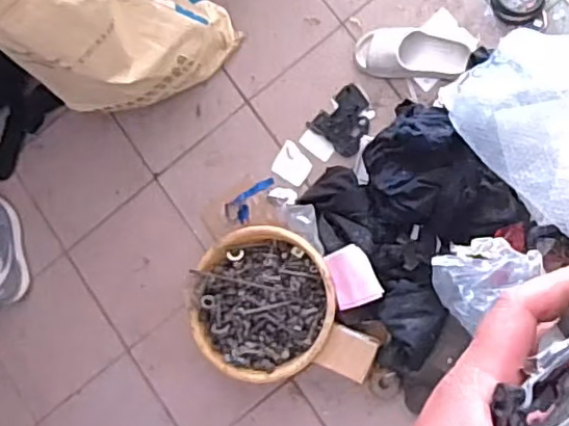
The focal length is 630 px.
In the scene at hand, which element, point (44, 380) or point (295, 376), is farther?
point (44, 380)

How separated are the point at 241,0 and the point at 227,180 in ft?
1.457

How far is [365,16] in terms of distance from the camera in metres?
1.486

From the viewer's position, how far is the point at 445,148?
4.097ft

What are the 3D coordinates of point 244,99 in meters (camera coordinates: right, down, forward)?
(-0.085, -0.280, 1.590)

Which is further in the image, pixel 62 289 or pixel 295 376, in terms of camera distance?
pixel 62 289

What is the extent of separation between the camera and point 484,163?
1.234 meters

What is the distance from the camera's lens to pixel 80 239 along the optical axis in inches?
67.63

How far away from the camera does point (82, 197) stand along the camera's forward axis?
5.633 feet

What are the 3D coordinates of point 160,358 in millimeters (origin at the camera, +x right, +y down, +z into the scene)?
(-274, 344, 1633)

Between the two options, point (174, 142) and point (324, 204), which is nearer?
point (324, 204)

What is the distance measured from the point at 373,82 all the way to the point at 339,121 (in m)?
0.122

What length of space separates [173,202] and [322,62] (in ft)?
1.639

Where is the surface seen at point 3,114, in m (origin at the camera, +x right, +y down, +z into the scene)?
(-0.673, -0.253, 1.791)

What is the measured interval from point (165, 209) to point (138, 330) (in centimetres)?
29.9

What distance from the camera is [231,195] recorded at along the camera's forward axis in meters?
1.576

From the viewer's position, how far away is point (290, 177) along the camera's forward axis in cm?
152.5

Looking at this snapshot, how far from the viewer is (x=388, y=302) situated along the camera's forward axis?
1360mm

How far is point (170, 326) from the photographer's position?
1629 mm

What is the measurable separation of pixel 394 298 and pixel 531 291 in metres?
1.097

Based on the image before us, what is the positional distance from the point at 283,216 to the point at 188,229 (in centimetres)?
26.0
